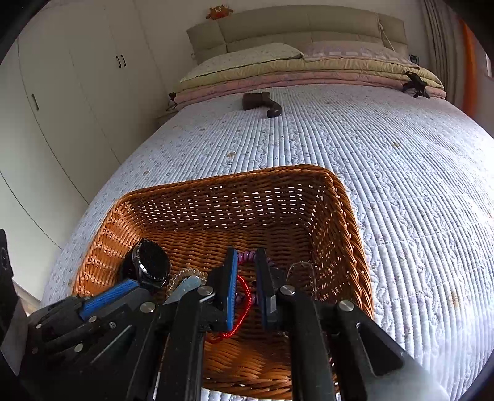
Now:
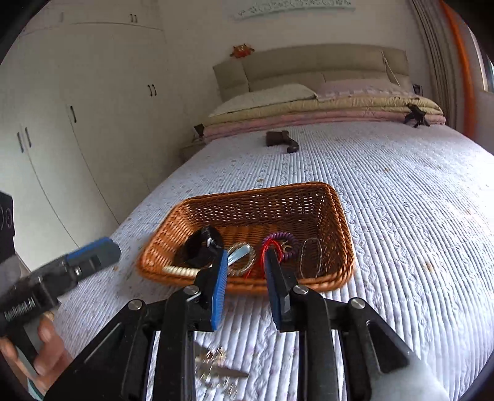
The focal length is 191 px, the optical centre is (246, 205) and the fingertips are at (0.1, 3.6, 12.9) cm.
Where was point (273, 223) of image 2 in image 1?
[242, 228]
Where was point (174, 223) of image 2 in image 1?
[111, 231]
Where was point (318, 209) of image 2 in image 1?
[312, 209]
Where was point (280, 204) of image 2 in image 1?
[252, 201]
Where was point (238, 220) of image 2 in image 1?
[193, 223]
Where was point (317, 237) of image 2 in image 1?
[310, 259]
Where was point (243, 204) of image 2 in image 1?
[196, 201]
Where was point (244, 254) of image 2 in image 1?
[193, 288]
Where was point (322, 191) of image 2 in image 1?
[319, 181]
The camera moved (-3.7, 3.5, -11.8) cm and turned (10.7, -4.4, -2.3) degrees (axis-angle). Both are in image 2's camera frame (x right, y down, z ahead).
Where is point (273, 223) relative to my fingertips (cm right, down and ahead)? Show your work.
In image 1: (242, 228)
Lens distortion: small
Corrected for the turn = (242, 228) rotated by (-10.7, 4.4, 2.3) degrees = (255, 266)
Parallax in y = 266 - 223 = 43 px
Pixels from centre = 266 - 205 = 61 px
Depth = (focal length × move down - pixels from centre × move ahead) / parallax = (191 × 3.5 - 61 × (-11.8)) / 43 = (668.5 - (-719.8)) / 43 = 1388.3 / 43 = 32.3 cm
Right of the camera = (x - centre x) × depth / focal length = (273 - 246) × 32.3 / 191 = 4.6 cm
Down from the camera = (y - centre y) × depth / focal length = (223 - 205) × 32.3 / 191 = 3.0 cm
From the fingertips = (right, down, depth) - fingertips = (4.6, 3.0, 32.3) - (0.1, 3.6, 12.9) = (4.5, -0.6, 19.4) cm
Would closing now pinch that exact spot? no
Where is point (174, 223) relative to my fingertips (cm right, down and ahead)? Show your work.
In image 1: (111, 231)
Lens distortion: too large to triangulate
Depth ≈ 33.2 cm
Right of the camera ≈ -13.3 cm
Down from the camera ≈ 3.3 cm
From the fingertips = (right, down, depth) - fingertips = (-13.3, 3.3, 33.2) - (0.1, 3.6, 12.9) = (-13.4, -0.3, 20.3) cm
Would closing now pinch that exact spot? no
